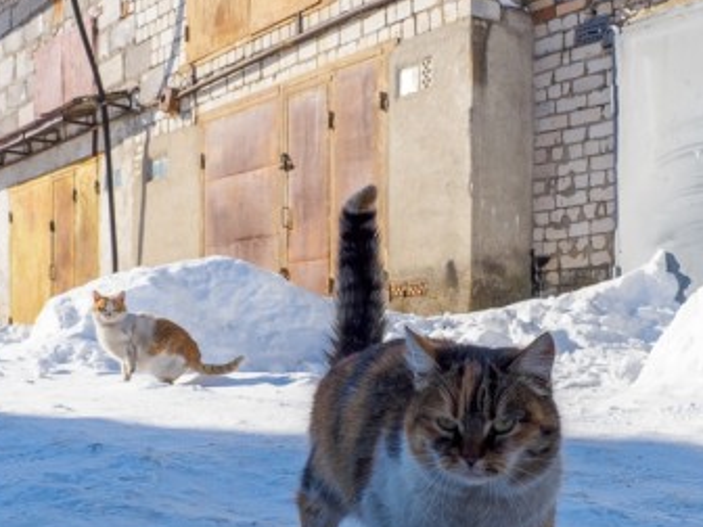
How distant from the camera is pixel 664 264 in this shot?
8402 mm

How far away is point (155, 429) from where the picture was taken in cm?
485

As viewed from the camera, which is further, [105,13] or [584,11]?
[105,13]

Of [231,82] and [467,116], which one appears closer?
[467,116]

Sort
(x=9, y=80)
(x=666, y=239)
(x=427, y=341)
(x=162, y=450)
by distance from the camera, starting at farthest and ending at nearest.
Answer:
(x=9, y=80) → (x=666, y=239) → (x=162, y=450) → (x=427, y=341)

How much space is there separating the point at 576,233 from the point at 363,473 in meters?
7.43

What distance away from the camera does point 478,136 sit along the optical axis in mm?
9208

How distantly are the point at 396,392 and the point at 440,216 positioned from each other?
7.38 metres

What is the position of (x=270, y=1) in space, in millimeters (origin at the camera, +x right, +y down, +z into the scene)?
(-1009, -3330, 12044)

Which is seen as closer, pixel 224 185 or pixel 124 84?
pixel 224 185

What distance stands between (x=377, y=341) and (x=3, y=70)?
1790cm

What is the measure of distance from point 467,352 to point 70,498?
1759 mm

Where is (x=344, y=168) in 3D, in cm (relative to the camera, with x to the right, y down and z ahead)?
(-7, -109, 1071)

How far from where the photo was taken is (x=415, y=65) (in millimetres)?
9863

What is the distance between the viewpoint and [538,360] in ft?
6.64

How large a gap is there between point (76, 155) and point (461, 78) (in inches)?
352

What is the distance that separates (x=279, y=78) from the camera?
1188cm

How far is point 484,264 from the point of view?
9218 mm

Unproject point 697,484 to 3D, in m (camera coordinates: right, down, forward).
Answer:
(1.42, 0.90, 3.62)

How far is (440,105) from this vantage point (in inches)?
375

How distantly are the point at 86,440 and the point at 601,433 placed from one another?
8.39 ft

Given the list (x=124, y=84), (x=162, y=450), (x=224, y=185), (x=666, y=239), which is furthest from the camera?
(x=124, y=84)

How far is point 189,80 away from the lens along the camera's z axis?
44.0 ft
